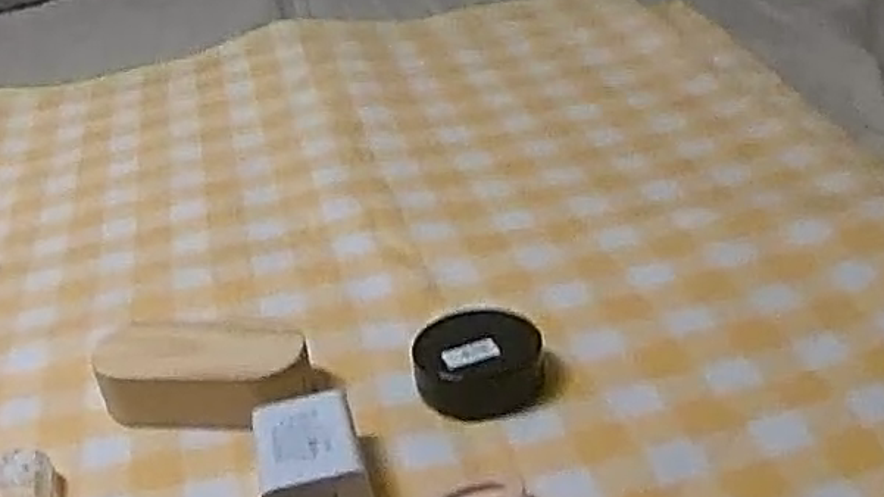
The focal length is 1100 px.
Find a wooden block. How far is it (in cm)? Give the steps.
Pixel: (156, 374)
Opposite edges: (96, 377), (314, 377)
Apparent size = 314 - 96 = 218 px
True size ≈ 8.5 cm
Distance = focal length · true size / apparent size = 1100 · 8.5 / 218 = 42.9 cm
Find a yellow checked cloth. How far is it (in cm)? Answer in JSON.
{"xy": [802, 360], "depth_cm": 40.5}
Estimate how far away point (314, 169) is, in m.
0.592
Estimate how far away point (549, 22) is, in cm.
77.4
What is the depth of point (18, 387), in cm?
44.2
